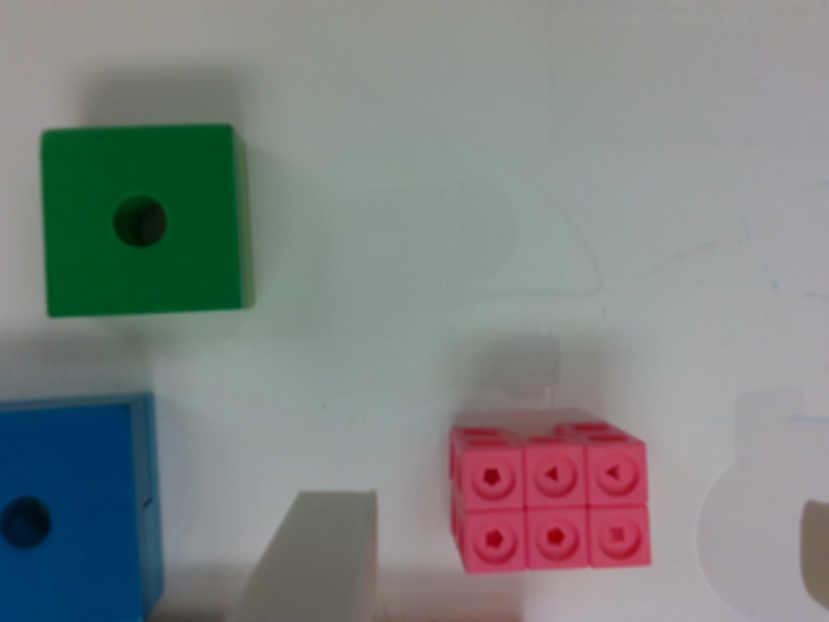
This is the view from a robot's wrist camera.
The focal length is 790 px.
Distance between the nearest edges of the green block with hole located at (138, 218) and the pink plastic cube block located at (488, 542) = 4 in
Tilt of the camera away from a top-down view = 3°
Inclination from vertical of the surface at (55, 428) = 88°
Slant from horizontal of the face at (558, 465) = 9°
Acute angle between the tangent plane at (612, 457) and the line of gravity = 82°
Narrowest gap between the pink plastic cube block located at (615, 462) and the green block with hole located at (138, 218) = 5 in
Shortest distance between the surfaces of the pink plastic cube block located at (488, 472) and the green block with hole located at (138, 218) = 3 in
